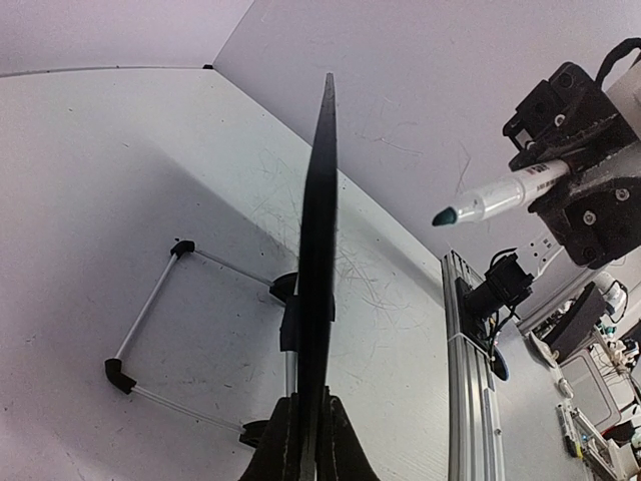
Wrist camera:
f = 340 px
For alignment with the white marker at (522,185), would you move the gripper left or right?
Right.
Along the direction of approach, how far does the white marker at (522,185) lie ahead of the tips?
0.016 meters.
